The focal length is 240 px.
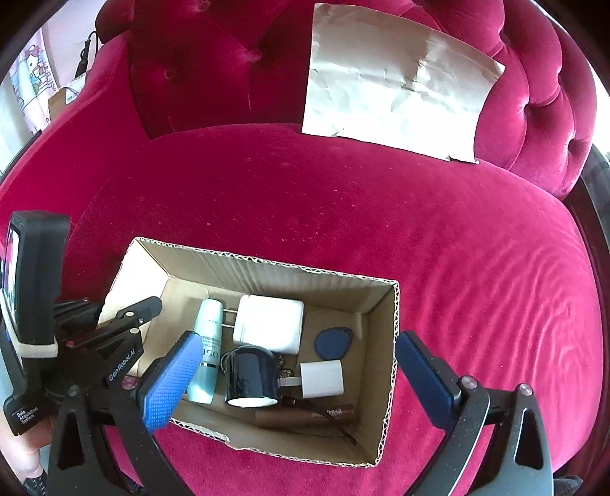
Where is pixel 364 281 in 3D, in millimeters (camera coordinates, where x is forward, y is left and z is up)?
(146, -41, -11)

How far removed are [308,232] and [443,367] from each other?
0.599 ft

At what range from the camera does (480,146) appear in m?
0.298

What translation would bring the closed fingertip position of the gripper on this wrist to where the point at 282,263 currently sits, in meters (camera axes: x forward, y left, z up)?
(0.019, 0.013, 0.038)

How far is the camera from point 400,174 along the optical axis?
10.73 inches

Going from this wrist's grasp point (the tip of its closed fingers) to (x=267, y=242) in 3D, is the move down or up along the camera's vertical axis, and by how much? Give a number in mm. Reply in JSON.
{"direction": "up", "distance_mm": 59}

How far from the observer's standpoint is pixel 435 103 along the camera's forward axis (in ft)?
0.874

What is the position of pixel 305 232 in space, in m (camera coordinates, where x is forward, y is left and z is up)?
(0.234, -0.005, 0.033)

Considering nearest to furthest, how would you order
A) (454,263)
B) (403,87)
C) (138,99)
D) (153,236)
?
1. (454,263)
2. (153,236)
3. (403,87)
4. (138,99)

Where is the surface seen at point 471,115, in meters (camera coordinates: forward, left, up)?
(0.260, -0.294, 0.257)

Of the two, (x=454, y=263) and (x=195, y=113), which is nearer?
(x=454, y=263)

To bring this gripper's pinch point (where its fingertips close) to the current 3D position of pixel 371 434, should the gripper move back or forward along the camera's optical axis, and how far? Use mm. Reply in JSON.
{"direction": "back", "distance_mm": 20}

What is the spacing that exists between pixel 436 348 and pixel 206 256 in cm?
20.9

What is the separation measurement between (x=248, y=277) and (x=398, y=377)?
14.9 cm

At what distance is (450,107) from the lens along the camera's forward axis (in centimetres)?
26.3

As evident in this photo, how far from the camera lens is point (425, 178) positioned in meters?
0.270

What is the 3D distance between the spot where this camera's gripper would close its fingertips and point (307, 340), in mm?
60

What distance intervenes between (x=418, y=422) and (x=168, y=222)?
0.336 meters

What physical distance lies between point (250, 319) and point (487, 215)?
32.3 centimetres

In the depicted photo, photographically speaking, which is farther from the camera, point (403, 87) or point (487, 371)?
point (403, 87)

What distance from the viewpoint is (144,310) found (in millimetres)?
166

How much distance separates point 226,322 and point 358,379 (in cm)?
12.0

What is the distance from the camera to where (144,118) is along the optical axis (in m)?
0.359

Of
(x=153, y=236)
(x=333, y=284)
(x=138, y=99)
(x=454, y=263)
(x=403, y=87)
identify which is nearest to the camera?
(x=333, y=284)

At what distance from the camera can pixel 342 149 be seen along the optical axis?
0.973 feet

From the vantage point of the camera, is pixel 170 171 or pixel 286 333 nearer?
pixel 286 333

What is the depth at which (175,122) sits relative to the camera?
0.371 m
